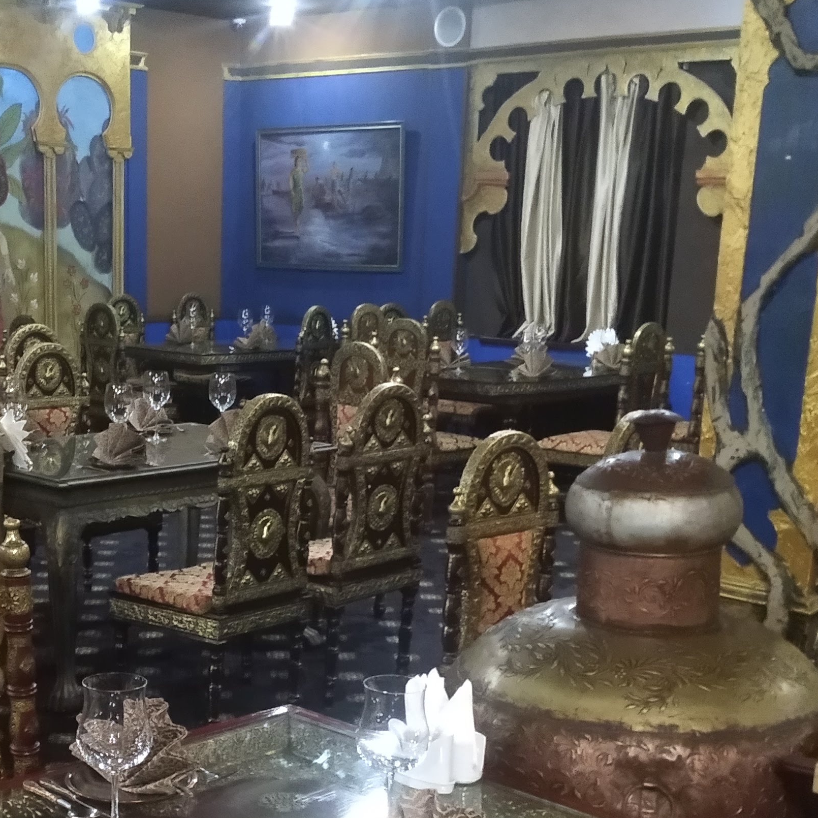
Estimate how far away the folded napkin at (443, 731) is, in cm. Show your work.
Endpoints: (437, 671), (437, 791)
Real size: about 17.9 cm
Size in pixels = 791 - 671 = 120 px
Focal length: about 1420 px
Depth = focal length * real size / size in pixels = 1420 * 17.9 / 120 = 211.8 cm
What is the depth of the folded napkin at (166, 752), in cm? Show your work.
Endpoints: (160, 697), (160, 797)
Real size: about 13.8 cm
Size in pixels = 797 - 697 = 100 px
Depth = focal length * real size / size in pixels = 1420 * 13.8 / 100 = 196.0 cm
